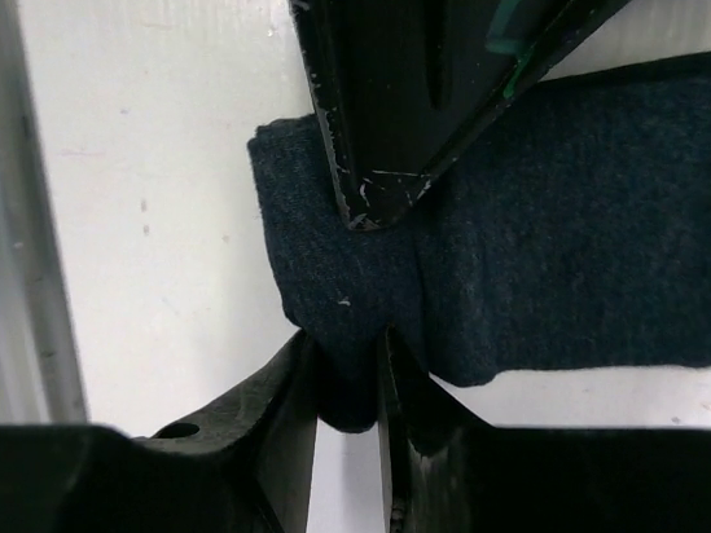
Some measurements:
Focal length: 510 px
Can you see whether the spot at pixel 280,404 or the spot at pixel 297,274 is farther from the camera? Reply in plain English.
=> Depth comparison of the spot at pixel 280,404 and the spot at pixel 297,274: the farther is the spot at pixel 297,274.
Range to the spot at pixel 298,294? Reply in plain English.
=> The distance from the camera to the spot at pixel 298,294 is 130 mm.
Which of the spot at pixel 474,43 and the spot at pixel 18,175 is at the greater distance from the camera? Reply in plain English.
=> Measured from the camera, the farther of the spot at pixel 474,43 and the spot at pixel 18,175 is the spot at pixel 18,175.
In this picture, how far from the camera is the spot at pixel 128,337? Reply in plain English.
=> The camera depth at the spot at pixel 128,337 is 182 mm.
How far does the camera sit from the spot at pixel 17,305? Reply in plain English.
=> The estimated depth of the spot at pixel 17,305 from the camera is 186 mm.
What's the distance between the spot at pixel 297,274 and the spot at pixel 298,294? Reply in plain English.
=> The estimated distance from the spot at pixel 298,294 to the spot at pixel 297,274 is 5 mm.
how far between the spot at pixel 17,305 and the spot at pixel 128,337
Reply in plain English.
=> A straight line from the spot at pixel 17,305 to the spot at pixel 128,337 would be 44 mm long.
